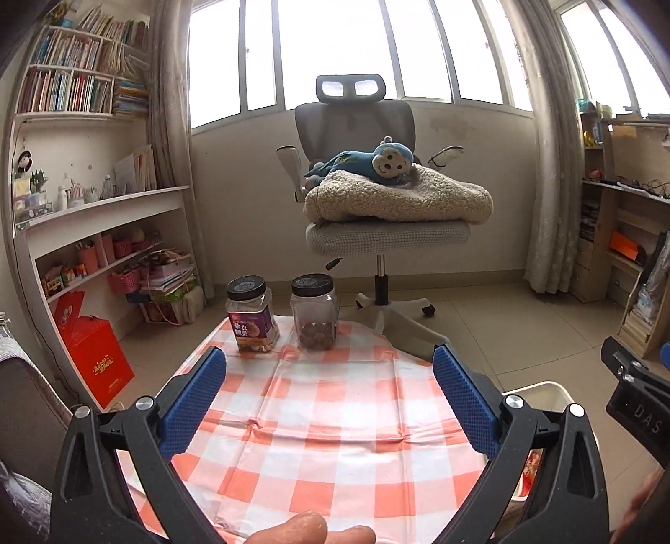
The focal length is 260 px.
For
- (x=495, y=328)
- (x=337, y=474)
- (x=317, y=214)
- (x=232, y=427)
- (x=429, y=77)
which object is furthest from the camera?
(x=429, y=77)

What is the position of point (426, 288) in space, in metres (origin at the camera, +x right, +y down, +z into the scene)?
(0.566, 0.067, 1.443)

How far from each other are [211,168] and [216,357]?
5.012 feet

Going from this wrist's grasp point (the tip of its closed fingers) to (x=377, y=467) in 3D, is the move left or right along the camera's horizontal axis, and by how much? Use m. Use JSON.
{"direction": "right", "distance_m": 0.069}

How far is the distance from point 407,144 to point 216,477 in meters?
1.20

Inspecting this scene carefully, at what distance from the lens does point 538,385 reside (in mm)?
352

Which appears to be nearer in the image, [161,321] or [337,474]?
[337,474]

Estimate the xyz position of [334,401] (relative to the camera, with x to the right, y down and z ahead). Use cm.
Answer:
(0.9, 22.8, 43.7)

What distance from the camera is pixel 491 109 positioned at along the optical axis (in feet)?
3.40

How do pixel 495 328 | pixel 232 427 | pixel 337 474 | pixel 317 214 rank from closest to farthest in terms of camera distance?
pixel 337 474
pixel 232 427
pixel 317 214
pixel 495 328

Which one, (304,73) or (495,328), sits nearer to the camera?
(495,328)

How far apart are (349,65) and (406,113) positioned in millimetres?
542

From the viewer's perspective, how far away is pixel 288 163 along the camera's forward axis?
2.558ft

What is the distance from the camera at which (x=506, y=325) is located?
980 mm

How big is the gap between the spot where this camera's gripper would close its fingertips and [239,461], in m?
0.34

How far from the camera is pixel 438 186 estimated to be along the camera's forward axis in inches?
24.59

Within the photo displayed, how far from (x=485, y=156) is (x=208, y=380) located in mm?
1583

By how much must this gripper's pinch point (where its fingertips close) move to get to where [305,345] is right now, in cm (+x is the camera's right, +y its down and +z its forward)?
(-5.9, 13.0, 47.3)

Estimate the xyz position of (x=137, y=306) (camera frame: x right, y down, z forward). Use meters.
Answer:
(-1.226, 0.191, 1.303)

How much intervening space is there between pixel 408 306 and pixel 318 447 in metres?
0.82

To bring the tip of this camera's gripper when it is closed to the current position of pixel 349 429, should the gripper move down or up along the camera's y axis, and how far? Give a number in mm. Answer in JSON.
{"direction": "down", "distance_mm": 216}

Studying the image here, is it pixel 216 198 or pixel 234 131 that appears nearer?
pixel 234 131

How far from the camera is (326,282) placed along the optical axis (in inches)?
22.30

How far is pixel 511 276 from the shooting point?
1.34m

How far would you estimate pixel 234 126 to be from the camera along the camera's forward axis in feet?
4.03

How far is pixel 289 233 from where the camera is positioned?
141.9 cm

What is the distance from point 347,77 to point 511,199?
1.14m
